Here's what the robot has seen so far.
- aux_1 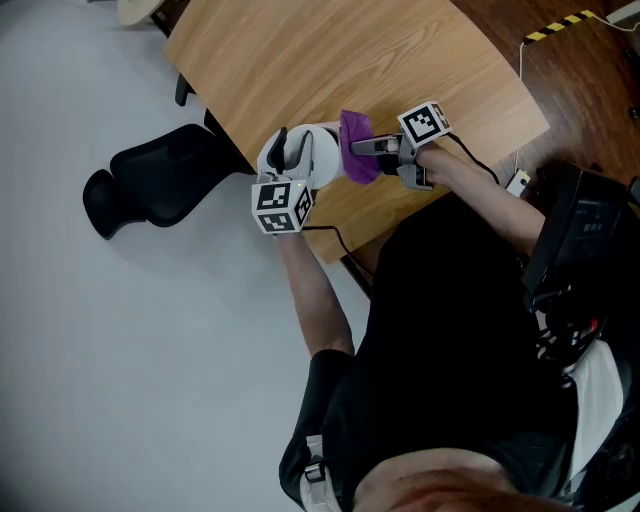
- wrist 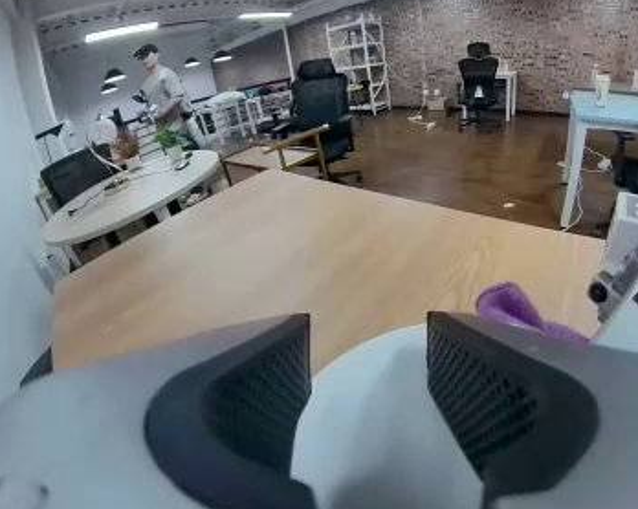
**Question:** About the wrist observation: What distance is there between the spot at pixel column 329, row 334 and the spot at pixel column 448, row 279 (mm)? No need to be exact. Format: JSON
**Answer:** {"value_mm": 211}

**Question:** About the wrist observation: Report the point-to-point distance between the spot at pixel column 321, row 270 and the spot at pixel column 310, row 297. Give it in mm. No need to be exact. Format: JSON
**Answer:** {"value_mm": 68}

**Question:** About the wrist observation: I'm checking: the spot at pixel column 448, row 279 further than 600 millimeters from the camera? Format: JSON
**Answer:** {"value": false}

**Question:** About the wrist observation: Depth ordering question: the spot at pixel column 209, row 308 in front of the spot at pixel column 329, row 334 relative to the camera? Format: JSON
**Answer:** {"value": false}

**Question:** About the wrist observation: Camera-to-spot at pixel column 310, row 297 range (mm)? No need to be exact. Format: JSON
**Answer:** {"value_mm": 485}

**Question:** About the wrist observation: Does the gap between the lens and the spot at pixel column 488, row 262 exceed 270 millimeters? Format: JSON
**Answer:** {"value": true}

